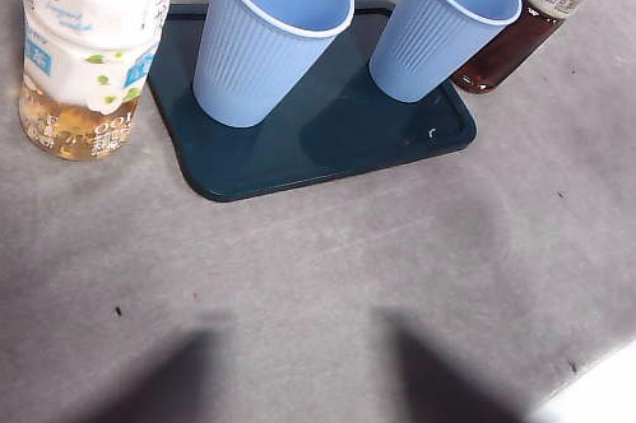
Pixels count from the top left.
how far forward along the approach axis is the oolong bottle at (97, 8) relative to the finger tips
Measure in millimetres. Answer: 149 millimetres
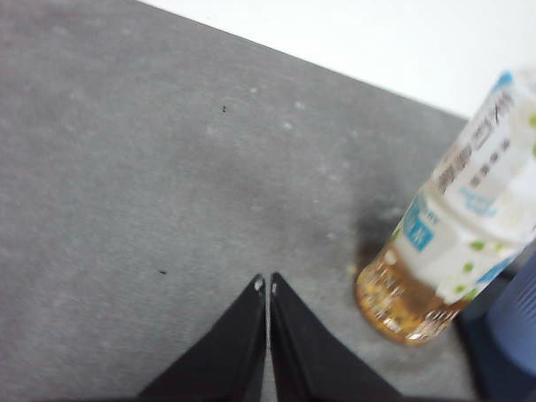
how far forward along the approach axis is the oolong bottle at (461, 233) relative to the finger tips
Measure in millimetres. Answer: 90 millimetres
